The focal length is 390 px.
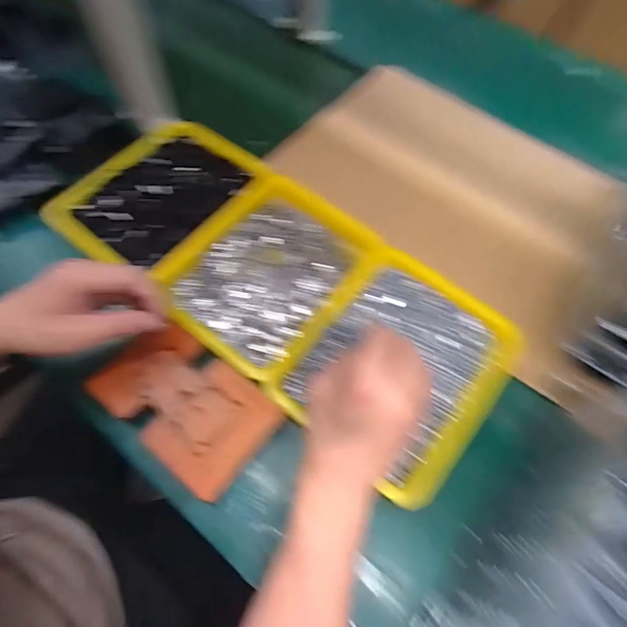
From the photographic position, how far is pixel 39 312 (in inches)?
11.73

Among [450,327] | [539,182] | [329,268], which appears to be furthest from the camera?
[539,182]

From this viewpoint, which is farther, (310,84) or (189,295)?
(310,84)

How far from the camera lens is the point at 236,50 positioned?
817 mm

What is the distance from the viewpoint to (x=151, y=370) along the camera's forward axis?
14.87 inches

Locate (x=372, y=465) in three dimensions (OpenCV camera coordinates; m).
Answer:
(0.042, 0.110, 0.279)

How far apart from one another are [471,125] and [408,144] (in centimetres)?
9.9

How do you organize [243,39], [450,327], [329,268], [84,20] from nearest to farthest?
[450,327] < [329,268] < [84,20] < [243,39]

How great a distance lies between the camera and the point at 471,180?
684 millimetres

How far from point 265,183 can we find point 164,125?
0.581ft

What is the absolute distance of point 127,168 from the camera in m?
0.481

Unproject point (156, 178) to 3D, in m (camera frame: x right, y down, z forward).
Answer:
(-0.197, -0.169, 0.487)

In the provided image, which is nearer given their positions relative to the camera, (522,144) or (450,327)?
(450,327)

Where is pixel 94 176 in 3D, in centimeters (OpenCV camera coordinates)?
(-26.5, -16.6, 46.8)

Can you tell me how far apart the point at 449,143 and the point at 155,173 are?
47.1 cm

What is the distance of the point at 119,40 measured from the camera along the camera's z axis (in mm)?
590

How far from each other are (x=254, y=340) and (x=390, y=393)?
17.3 cm

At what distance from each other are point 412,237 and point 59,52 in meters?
0.664

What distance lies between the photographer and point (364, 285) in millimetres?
436

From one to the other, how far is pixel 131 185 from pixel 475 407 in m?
0.466

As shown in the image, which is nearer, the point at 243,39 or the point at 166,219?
the point at 166,219

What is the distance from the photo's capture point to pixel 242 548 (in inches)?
13.40

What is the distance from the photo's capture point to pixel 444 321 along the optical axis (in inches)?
16.23
